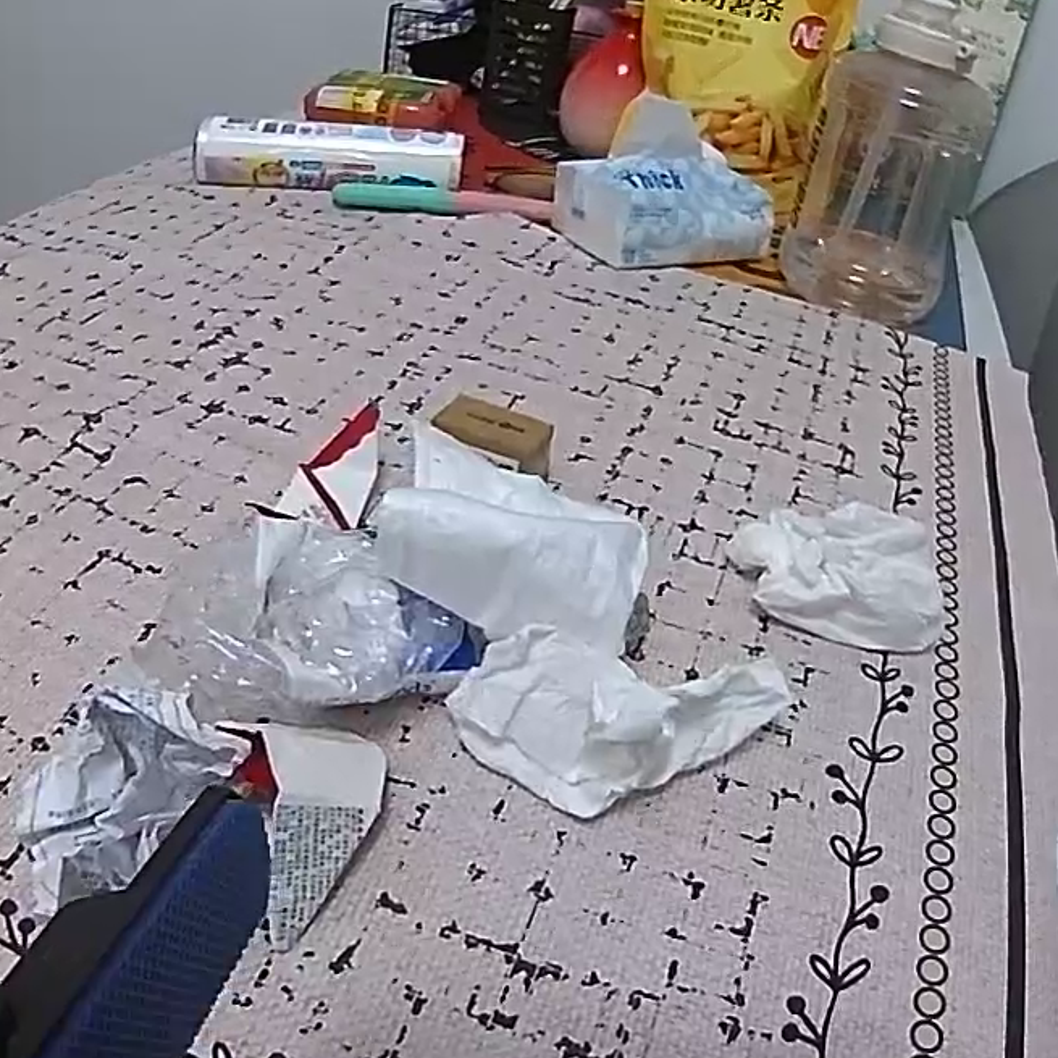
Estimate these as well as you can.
Question: If I want a cropped picture showing the separate tissue wad without the tissue pack, should I cut from the left or right side?
(1) right
(2) left
Answer: 2

Question: The separate tissue wad never gets reached by a sideways scan starting at the image centre if the scan goes which way, right or left?
(1) left
(2) right
Answer: 1

Question: Rotate the picture 90 degrees anticlockwise: which edge, bottom or top, is the yellow snack bag at (761, 15) now closer to?
(1) bottom
(2) top
Answer: 2

Question: If a depth map placed the separate tissue wad at the distance where the tissue pack really is, would the mapped distance for the separate tissue wad be too high or too low?
(1) too high
(2) too low
Answer: 1

Question: If they were matching objects, which would take up more pixels in this wrist-camera shot, the tissue pack or the separate tissue wad?
(1) the tissue pack
(2) the separate tissue wad
Answer: 2

Question: With y pointing up, when moving the mouse from the separate tissue wad to the tissue pack, is the vertical offset positive or negative?
(1) positive
(2) negative
Answer: 1

